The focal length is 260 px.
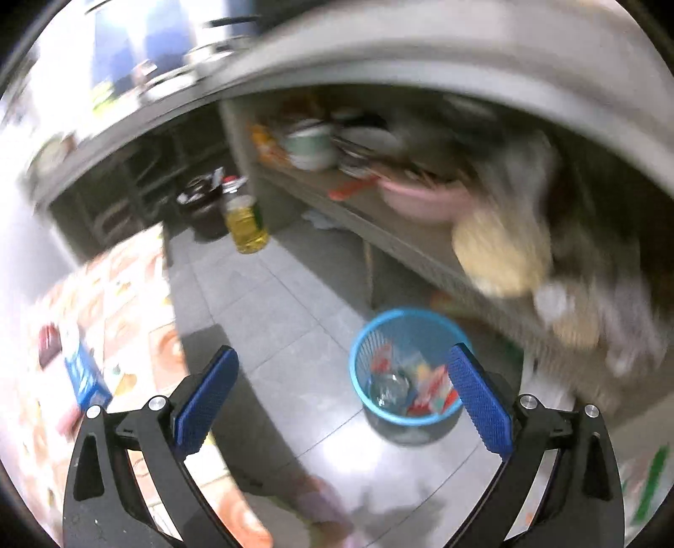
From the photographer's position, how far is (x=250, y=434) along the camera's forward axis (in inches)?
21.98

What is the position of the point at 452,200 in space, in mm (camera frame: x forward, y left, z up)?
(422, -193, 137)

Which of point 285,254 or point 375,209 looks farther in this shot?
point 285,254

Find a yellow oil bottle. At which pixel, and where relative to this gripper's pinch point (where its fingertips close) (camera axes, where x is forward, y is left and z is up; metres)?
[247, 224], offset (0.886, 0.408, 0.259)

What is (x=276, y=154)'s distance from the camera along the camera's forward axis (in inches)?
31.80

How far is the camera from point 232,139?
33.81 inches

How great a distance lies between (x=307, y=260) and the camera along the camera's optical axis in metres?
0.985

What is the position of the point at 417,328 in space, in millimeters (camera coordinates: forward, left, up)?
(531, -156, -108)

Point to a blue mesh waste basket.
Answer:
(358, 358)

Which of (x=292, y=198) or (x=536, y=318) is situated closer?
(x=536, y=318)

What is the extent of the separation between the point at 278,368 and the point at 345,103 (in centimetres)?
106.3

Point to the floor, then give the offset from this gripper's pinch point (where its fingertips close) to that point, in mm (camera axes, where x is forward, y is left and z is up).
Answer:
[274, 316], offset (692, 230, -92)

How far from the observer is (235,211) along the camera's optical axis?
96.7 centimetres

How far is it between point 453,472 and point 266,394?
0.530 metres

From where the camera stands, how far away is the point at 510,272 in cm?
35.1

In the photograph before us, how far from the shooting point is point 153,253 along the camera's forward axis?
0.342 m

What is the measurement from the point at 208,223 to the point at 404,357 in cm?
106.2

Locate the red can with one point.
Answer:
[49, 344]

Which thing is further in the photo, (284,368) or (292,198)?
(292,198)

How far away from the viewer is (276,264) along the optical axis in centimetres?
98.7

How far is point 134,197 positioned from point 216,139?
0.567 m

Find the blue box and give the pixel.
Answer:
[86, 375]
